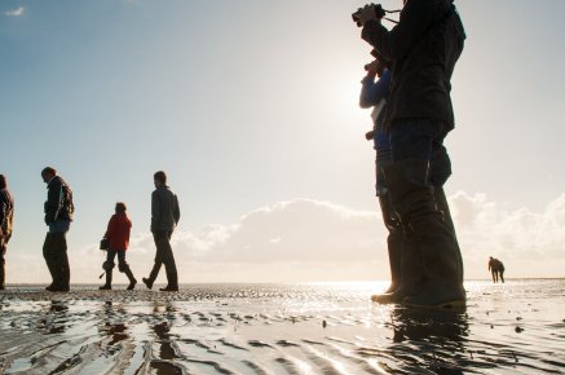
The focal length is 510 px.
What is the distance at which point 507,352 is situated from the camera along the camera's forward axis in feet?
8.57

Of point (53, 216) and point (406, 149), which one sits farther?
point (53, 216)

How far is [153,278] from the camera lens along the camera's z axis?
11323 millimetres

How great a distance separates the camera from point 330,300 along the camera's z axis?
7866mm

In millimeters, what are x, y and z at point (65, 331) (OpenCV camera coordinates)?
(-1481, 987, 3287)

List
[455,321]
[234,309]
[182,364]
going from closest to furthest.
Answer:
[182,364], [455,321], [234,309]

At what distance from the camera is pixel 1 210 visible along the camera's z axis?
34.1 feet

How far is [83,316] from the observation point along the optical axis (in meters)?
4.48

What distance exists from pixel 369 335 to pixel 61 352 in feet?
5.86

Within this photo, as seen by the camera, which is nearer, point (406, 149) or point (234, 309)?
point (406, 149)

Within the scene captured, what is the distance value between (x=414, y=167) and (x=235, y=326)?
2.13 metres

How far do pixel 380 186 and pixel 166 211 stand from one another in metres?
5.46

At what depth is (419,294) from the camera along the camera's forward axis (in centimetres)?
482

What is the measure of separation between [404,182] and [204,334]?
2377 millimetres

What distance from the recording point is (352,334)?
327cm

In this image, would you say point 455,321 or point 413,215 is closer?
point 455,321

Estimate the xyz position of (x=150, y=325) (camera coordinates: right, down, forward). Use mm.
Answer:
(-1027, 1071, 3833)

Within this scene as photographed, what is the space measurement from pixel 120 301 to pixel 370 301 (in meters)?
3.27

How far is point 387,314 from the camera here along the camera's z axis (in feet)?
14.6

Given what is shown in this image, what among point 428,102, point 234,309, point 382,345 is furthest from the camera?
point 234,309

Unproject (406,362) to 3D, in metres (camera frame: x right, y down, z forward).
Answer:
(0.52, 0.75, 2.28)

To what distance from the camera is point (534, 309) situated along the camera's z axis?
5.60m

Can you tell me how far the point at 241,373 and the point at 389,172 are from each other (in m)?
3.19
